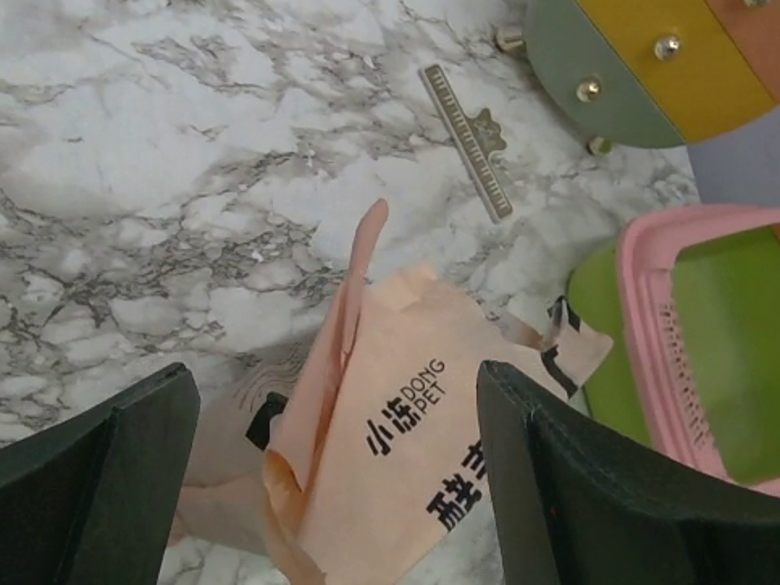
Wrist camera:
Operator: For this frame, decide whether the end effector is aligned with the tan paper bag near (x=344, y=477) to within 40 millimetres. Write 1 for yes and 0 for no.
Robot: 0
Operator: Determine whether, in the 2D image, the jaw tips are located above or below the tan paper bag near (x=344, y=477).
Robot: above
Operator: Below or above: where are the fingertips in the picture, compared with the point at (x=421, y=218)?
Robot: below
